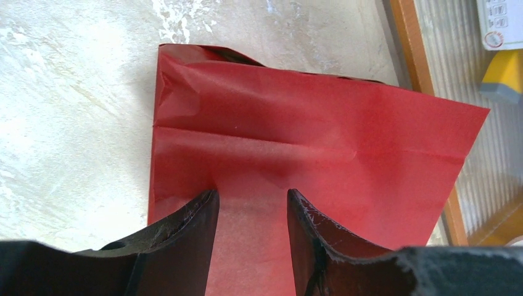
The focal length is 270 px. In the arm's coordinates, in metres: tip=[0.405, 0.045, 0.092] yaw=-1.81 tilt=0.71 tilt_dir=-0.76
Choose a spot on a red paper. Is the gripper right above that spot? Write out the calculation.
Red paper: at (266, 131)
Spot straight below the gripper: (242, 183)
Error right in the picture ≈ 0.014 m
Error up in the picture ≈ 0.033 m
Picture right, in the arm's axes = (cos(yaw), sin(yaw)) = (cos(-1.81), sin(-1.81)) = (-0.237, -0.972)
Picture up, in the arm's axes = (-sin(yaw), cos(yaw)) = (0.972, -0.237)
Move = error right × picture right + error up × picture up = 0.014 × (-0.237, -0.972) + 0.033 × (0.972, -0.237) = (0.029, -0.021) m
New position = tip + move = (0.405, 0.045) + (0.029, -0.021) = (0.434, 0.024) m
Distance to move = √(0.029² + (-0.021)²) = 0.036 m
Lined up (within 0.02 m)? 0.036 ≥ 0.02, so no
